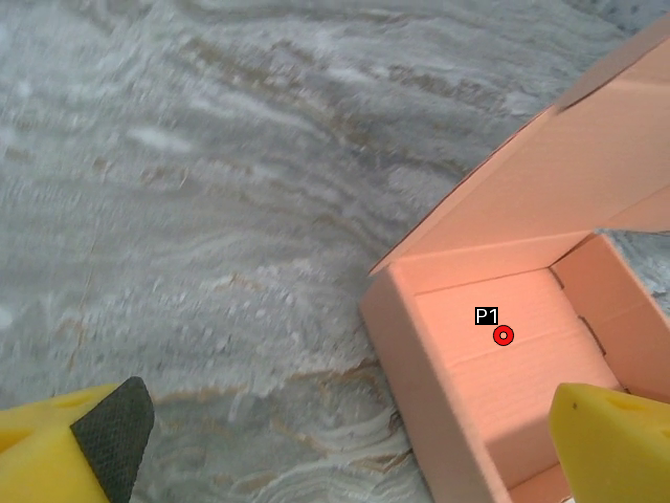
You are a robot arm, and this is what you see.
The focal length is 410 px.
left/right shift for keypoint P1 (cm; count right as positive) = +9
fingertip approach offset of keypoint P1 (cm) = 12
